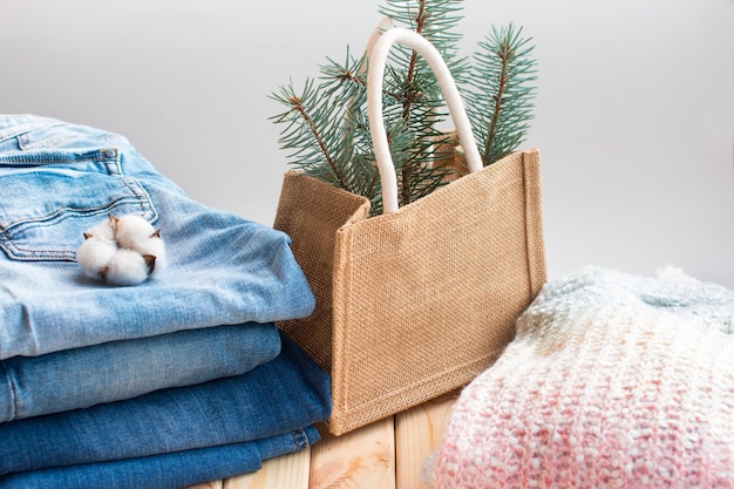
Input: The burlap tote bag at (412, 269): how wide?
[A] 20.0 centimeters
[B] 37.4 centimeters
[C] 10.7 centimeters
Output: A
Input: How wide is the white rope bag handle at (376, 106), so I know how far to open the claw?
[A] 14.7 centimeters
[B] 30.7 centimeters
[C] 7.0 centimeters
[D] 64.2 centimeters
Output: C
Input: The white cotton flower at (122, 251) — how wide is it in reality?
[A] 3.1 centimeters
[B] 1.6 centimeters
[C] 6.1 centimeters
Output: C
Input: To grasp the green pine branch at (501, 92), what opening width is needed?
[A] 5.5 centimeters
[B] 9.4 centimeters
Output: A
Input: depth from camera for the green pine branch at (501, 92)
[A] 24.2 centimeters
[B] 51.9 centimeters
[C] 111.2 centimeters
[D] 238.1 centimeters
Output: C
